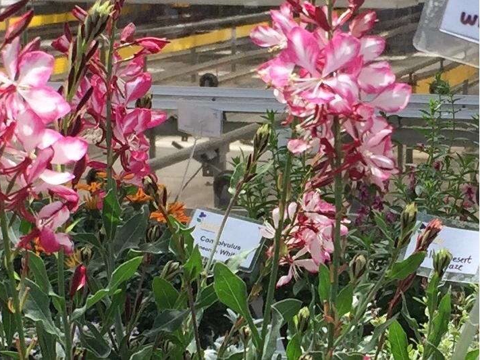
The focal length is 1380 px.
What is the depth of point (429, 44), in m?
0.67
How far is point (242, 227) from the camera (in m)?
1.01
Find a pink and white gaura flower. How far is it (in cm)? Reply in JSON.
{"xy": [25, 83], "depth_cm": 64.3}
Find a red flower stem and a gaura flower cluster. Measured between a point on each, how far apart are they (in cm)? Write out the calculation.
Red flower stem: at (276, 248), depth: about 72.1 cm
Gaura flower cluster: at (332, 72), depth: about 67.8 cm
Offset across the image: about 9.5 cm
Depth offset = 72.1 - 67.8 = 4.3 cm
Distance = sqrt(offset across the image^2 + depth offset^2) = sqrt(9.5^2 + 4.3^2) = 10.4 cm
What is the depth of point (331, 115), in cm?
68.4
